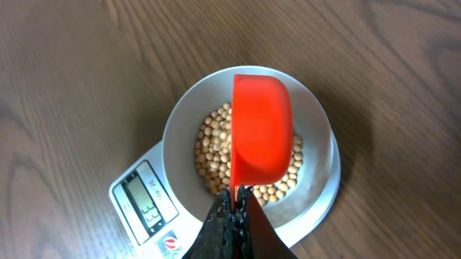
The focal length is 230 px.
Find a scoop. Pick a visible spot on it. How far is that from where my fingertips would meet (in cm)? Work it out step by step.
Where the fingertips would meet: at (227, 214), depth: about 9.5 cm
Scoop: at (261, 105), depth: about 9.8 cm
Forward = object depth - fingertip depth = 9.8 - 9.5 = 0.3 cm
Right of the fingertips: about 1.4 cm
Down from the fingertips: about -4.4 cm
Distance = sqrt(forward^2 + right^2 + down^2) = sqrt(0.3^2 + 1.4^2 + (-4.4)^2) = 4.6 cm
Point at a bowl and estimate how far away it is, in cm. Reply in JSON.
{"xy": [209, 94], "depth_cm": 19.2}
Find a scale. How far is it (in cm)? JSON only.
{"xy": [162, 227], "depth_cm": 22.5}
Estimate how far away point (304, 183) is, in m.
0.174
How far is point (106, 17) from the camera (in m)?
0.338
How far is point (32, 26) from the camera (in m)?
0.368
